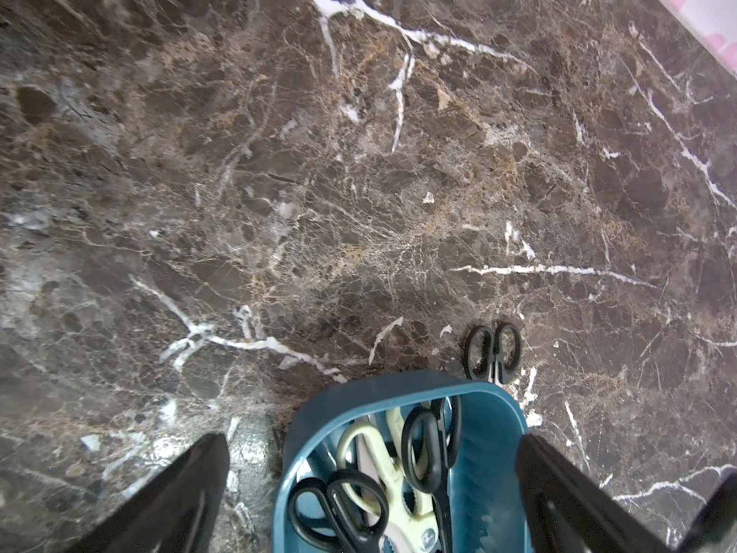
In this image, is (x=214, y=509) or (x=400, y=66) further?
(x=400, y=66)

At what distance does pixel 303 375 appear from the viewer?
0.217 metres

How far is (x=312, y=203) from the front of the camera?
0.703ft

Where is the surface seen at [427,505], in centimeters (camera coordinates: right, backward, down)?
(4.5, -23.7, 16.4)

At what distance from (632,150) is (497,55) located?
7.49 inches

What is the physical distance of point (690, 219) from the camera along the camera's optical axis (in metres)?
0.368

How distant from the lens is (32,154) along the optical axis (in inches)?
6.43

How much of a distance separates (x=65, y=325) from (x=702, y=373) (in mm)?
641

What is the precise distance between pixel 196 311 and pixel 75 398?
7.4 cm

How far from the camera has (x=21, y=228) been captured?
0.163 metres

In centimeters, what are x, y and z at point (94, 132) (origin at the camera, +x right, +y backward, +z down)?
(-15.1, -17.2, -7.4)

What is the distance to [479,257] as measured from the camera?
0.867ft

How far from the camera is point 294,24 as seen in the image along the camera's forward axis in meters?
0.205

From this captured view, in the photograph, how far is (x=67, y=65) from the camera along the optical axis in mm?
167

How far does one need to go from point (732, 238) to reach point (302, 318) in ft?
1.839

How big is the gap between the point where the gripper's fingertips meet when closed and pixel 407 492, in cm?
18.6

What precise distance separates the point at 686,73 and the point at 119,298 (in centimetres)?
58.4

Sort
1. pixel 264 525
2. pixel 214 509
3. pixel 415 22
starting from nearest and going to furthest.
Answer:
pixel 214 509 < pixel 264 525 < pixel 415 22

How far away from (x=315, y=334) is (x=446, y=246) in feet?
0.403

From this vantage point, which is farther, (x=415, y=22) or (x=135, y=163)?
(x=415, y=22)

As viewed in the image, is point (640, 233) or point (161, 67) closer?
point (161, 67)

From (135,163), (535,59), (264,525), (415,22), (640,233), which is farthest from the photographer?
(640,233)

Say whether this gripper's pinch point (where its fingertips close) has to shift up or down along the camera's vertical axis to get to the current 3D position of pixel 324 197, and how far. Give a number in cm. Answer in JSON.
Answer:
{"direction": "up", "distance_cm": 10.2}

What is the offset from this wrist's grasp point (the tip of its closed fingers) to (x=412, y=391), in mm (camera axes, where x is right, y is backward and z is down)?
(24, -83, 11)

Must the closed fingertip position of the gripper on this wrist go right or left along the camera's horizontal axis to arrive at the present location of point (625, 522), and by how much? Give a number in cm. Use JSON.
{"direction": "right", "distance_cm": 5.2}

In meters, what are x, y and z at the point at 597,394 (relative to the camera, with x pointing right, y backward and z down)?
(0.241, -0.324, 0.116)

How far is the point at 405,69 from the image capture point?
0.766 feet
